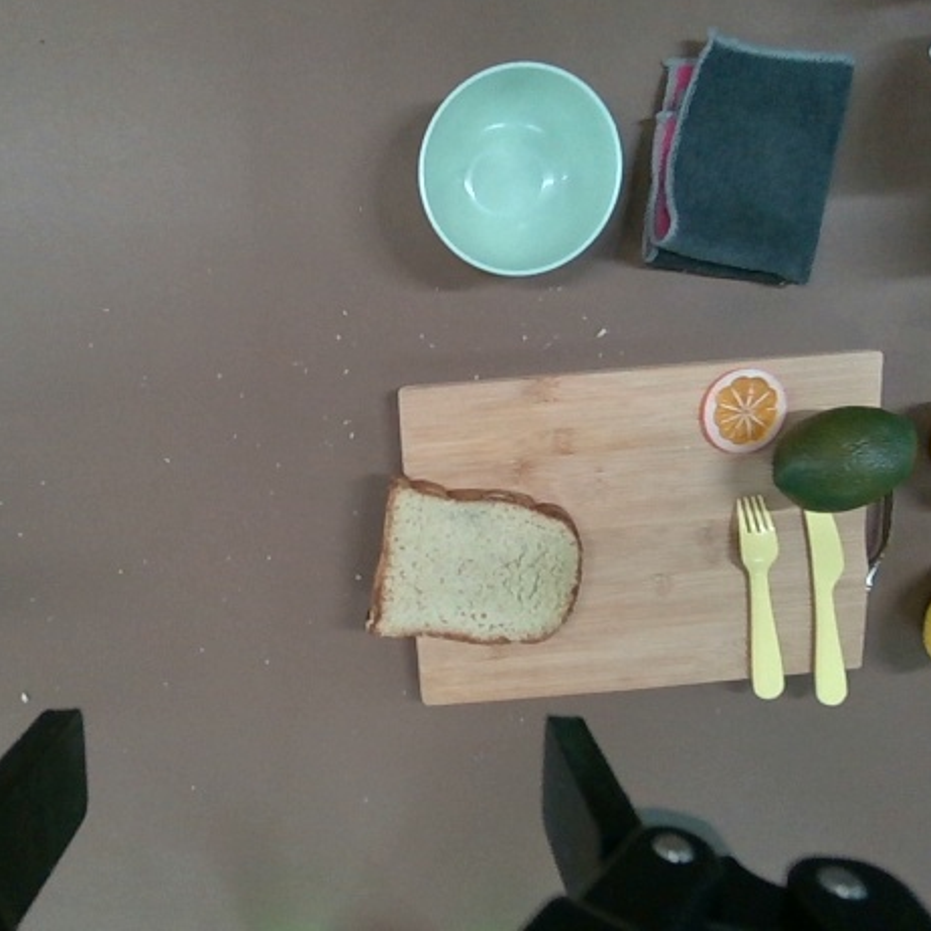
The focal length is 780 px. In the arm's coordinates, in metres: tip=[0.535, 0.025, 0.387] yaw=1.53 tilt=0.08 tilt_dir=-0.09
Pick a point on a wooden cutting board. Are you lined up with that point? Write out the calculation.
Wooden cutting board: pixel (612, 447)
Spot straight below the gripper: (353, 423)
Offset right in the picture ≈ 0.179 m
Offset up in the picture ≈ -0.017 m
Picture right, in the arm's axes = (cos(yaw), sin(yaw)) = (cos(1.53), sin(1.53)) = (0.041, 0.999)
Picture up, in the arm's axes = (-sin(yaw), cos(yaw)) = (-0.999, 0.041)
Move = offset right * picture right + offset up * picture up = 0.179 * (0.041, 0.999) + (-0.017) * (-0.999, 0.041) = (0.024, 0.178) m
New position = tip + move = (0.535, 0.025) + (0.024, 0.178) = (0.559, 0.203) m
Length of the move = sqrt(0.024^2 + 0.178^2) = 0.180 m
Lined up (within 0.02 m)? 0.180 >= 0.02, so no
